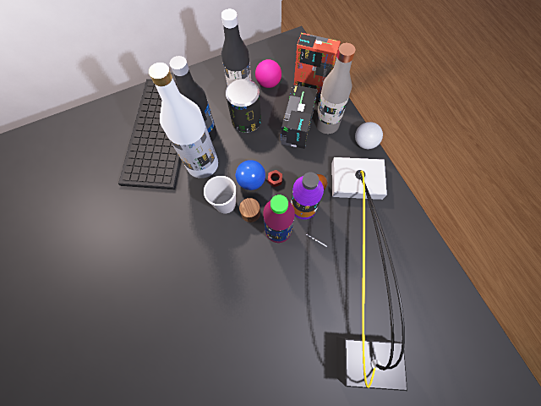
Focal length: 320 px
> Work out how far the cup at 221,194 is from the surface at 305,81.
Approx. 13.4 inches.
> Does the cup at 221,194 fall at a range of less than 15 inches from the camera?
Nope.
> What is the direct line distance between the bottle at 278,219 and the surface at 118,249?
Approx. 14.7 inches.
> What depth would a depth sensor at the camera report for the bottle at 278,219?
Approx. 22.0 inches.
